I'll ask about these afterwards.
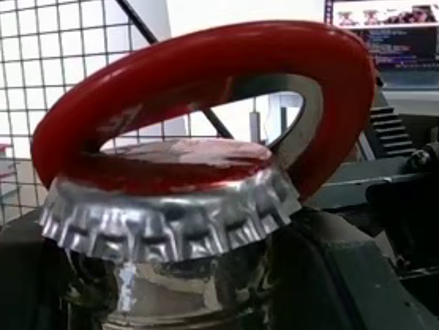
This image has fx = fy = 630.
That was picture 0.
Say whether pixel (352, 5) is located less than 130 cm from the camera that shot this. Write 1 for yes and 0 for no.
0
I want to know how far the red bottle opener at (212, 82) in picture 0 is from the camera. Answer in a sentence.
The depth is 6.7 cm.
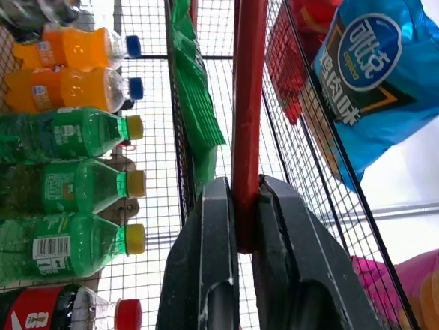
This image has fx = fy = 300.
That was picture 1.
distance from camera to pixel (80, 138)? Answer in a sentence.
I'd estimate 32.4 cm.
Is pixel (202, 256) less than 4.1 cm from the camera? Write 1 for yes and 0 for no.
0
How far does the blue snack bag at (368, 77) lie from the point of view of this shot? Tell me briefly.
About 22.9 cm.
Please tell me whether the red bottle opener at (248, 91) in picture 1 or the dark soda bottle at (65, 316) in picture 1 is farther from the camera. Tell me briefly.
Farther: the dark soda bottle
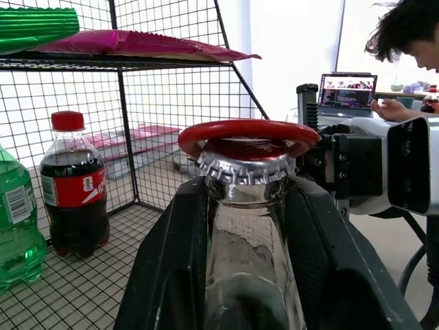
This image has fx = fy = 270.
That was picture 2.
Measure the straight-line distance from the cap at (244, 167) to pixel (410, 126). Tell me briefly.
About 9.8 cm apart.
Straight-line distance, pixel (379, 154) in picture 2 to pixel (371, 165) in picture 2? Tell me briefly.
Roughly 0.7 cm in a straight line.
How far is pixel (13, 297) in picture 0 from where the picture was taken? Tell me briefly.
Roughly 6.9 cm.
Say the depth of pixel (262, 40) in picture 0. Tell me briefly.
6.6 cm.
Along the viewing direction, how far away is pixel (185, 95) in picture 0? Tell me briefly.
Close to 6.7 cm.
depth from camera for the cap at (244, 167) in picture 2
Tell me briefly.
Maybe 7.3 cm.
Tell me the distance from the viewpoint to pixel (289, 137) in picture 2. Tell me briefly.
7.4 cm from the camera.
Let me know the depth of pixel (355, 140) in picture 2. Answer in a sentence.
The depth is 14.6 cm.
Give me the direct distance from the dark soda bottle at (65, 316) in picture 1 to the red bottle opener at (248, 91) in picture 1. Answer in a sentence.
It's about 23.8 cm.
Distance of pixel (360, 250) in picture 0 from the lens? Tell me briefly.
8.1 cm from the camera.
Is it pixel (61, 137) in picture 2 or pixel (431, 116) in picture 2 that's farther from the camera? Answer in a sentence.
Pixel (61, 137) in picture 2 sits farther back.
